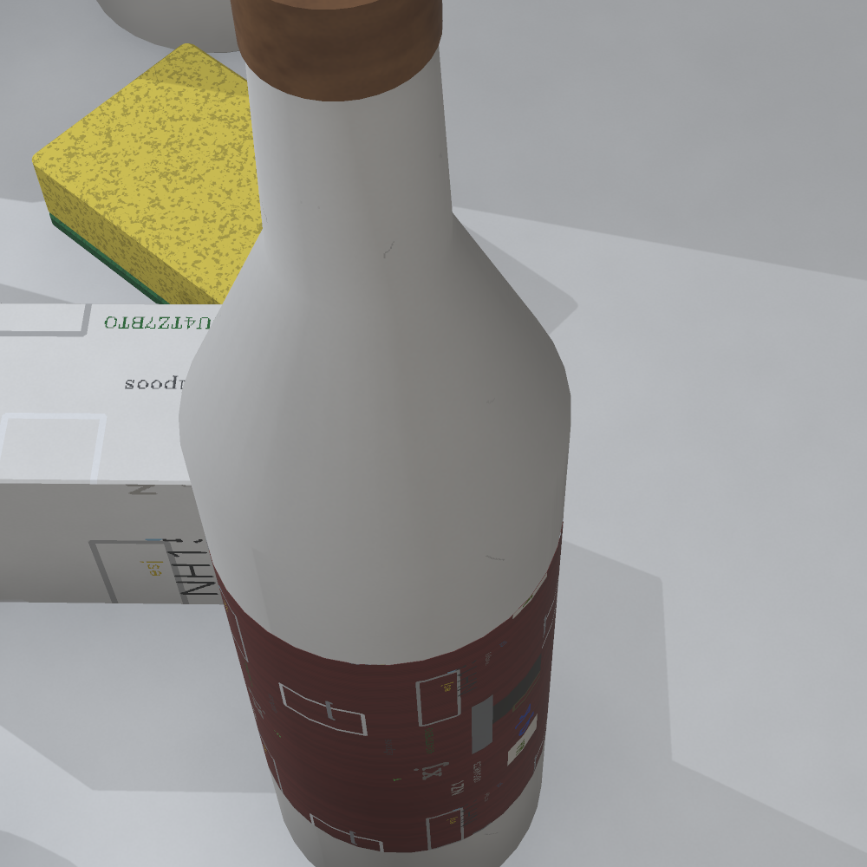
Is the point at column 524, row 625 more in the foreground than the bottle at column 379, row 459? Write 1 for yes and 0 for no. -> 0
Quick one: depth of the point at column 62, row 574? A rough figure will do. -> ~20 inches
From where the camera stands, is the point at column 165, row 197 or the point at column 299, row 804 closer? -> The point at column 299, row 804
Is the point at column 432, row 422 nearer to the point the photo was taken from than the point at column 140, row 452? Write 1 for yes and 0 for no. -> 1
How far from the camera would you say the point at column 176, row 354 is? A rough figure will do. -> ~19 inches
